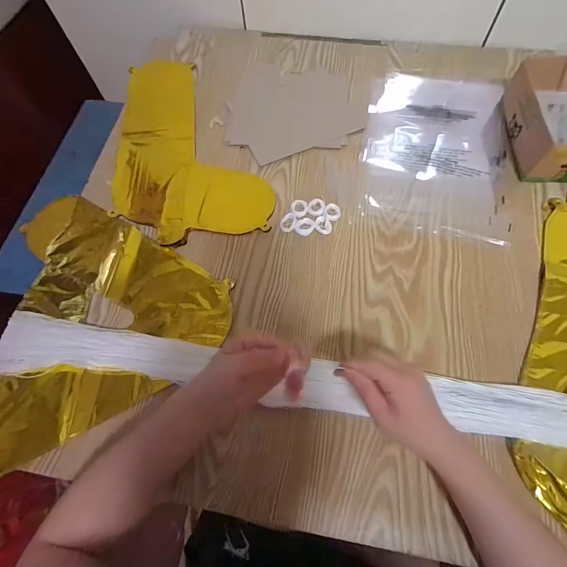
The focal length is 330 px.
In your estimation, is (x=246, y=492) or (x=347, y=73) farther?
(x=347, y=73)

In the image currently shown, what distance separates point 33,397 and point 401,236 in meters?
0.520

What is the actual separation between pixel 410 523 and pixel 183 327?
1.087ft

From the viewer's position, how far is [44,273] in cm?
47.7

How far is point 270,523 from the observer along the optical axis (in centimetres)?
34.4

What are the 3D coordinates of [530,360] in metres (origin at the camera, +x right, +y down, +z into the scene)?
(0.292, 0.092, 0.394)

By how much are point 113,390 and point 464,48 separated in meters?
0.838

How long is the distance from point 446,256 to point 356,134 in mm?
254

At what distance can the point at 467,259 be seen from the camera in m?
0.454

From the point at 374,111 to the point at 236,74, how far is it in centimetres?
26.9

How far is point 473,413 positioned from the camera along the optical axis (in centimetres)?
35.6

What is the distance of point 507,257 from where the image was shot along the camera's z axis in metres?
0.453

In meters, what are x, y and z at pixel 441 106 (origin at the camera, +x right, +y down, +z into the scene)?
(0.264, -0.297, 0.558)

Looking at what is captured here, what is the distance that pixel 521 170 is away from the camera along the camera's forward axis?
0.492m

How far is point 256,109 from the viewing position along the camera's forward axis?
0.586m

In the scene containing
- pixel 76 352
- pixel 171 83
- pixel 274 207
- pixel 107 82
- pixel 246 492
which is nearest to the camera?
pixel 246 492

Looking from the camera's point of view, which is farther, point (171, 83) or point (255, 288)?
point (171, 83)

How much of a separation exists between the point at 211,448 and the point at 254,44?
71.8 cm

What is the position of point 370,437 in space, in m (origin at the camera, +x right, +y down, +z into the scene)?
(0.097, 0.171, 0.370)

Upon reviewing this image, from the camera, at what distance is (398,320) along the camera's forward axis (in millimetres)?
423

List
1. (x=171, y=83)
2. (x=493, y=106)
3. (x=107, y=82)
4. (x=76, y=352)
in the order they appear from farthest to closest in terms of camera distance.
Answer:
(x=107, y=82) → (x=171, y=83) → (x=493, y=106) → (x=76, y=352)

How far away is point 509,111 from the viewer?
53.4 centimetres

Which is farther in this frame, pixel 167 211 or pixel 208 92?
pixel 208 92
